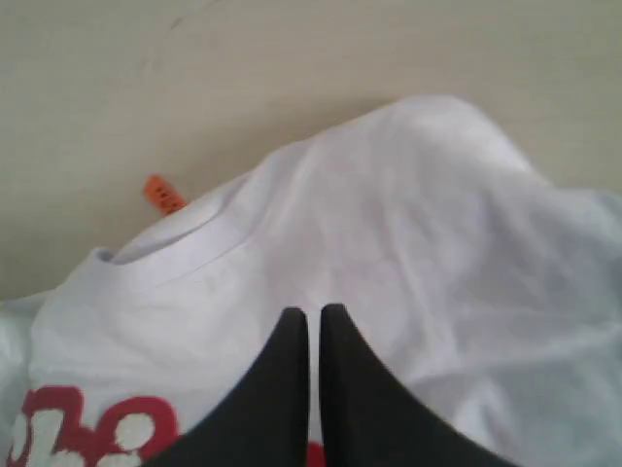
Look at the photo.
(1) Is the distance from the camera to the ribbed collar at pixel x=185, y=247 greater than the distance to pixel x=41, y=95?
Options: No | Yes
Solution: No
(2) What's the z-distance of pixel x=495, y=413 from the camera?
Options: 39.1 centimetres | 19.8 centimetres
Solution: 19.8 centimetres
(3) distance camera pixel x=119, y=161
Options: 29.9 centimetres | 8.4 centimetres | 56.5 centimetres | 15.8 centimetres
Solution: 29.9 centimetres
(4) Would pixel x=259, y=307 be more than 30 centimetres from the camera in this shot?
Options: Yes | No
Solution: No
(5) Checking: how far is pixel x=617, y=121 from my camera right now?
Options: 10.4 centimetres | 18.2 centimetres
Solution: 18.2 centimetres
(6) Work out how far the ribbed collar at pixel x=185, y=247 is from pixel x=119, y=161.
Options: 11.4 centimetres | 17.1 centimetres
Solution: 11.4 centimetres
